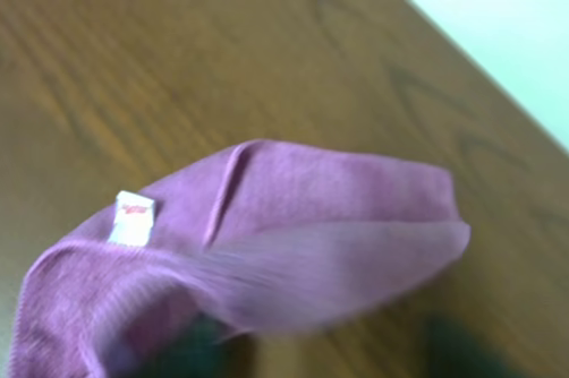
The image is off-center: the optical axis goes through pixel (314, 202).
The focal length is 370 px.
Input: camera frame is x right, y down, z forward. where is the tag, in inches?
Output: [-4.4, 0.8, 8.8]
